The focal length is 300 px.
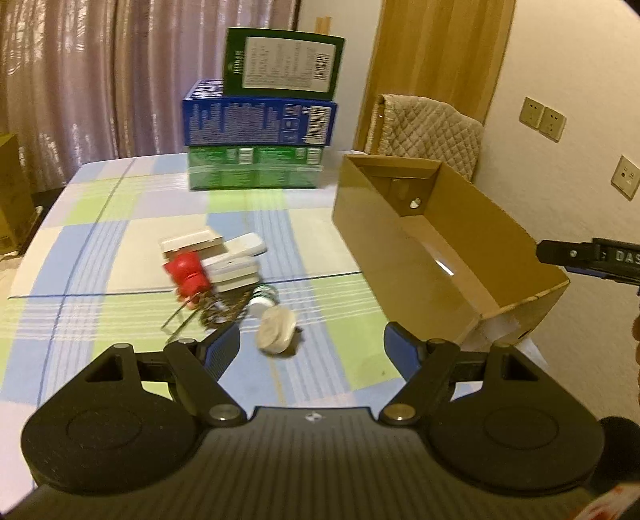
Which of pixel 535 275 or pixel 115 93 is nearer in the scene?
pixel 535 275

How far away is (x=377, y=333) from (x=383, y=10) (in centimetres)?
74.6

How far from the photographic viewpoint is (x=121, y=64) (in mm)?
932

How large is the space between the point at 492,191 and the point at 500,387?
3.476 feet

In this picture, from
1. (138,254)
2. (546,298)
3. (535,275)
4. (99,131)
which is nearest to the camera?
(546,298)

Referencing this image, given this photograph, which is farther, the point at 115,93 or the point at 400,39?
the point at 115,93

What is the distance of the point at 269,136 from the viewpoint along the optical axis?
51.1cm

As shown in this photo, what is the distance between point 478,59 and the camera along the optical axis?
69.7 cm

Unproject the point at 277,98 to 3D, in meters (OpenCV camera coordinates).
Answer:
(-0.064, -0.270, 0.467)

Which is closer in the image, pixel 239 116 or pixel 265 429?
pixel 265 429

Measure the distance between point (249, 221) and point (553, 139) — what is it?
884 mm

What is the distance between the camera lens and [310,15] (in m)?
0.97

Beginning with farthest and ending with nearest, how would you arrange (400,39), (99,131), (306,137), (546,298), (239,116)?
(99,131), (400,39), (306,137), (239,116), (546,298)

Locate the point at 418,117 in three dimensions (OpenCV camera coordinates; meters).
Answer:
(0.291, -0.384, 0.740)

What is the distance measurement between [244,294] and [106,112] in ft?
4.66

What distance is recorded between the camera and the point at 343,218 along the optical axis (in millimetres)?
483

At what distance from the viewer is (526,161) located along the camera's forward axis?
0.75 metres

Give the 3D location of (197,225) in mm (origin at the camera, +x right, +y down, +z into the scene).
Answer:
(-194, -49, 473)

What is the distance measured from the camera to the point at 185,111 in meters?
0.44

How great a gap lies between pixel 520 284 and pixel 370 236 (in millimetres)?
249

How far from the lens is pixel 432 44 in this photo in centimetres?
63.8

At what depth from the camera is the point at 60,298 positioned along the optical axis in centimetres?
30.8

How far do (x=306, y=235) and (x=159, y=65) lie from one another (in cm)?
124.6
